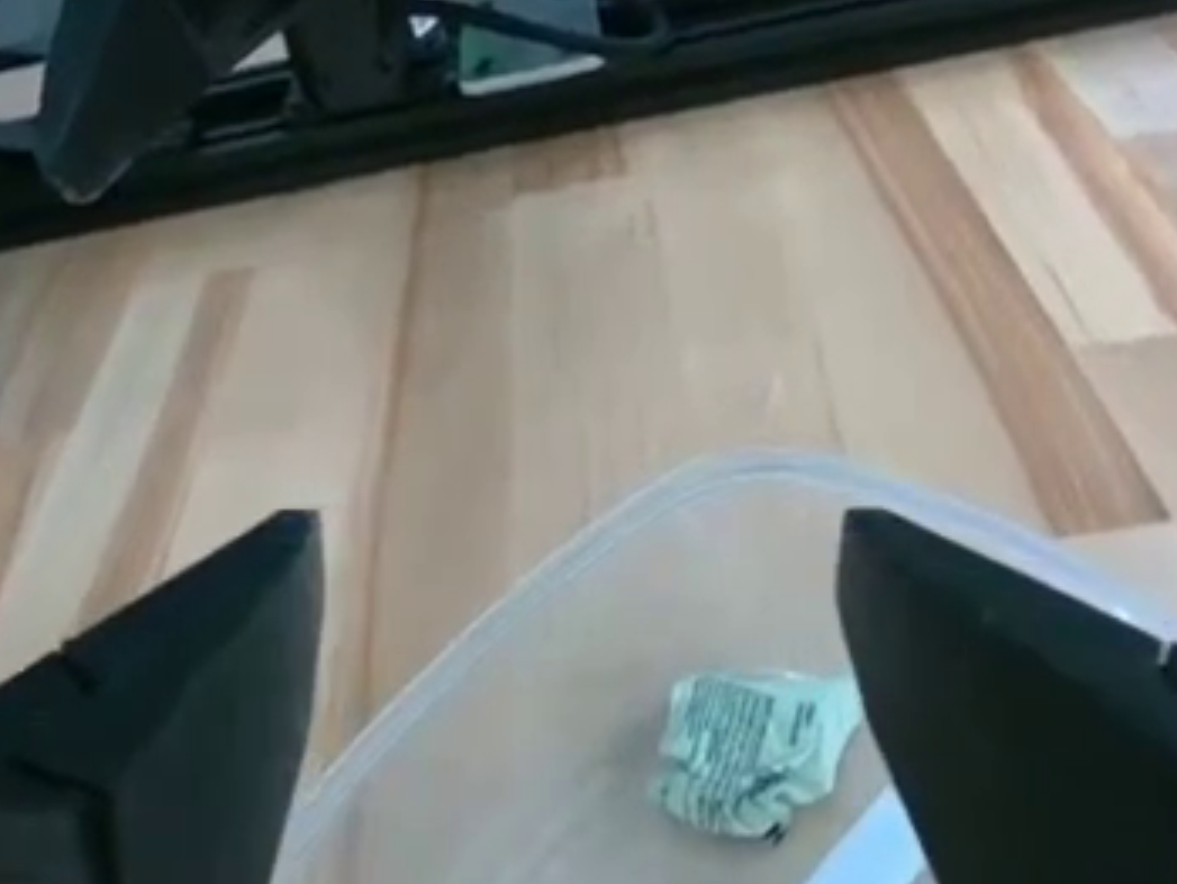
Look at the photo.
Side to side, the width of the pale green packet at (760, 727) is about 3.1 cm.
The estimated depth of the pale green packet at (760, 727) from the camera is 19.5 cm.
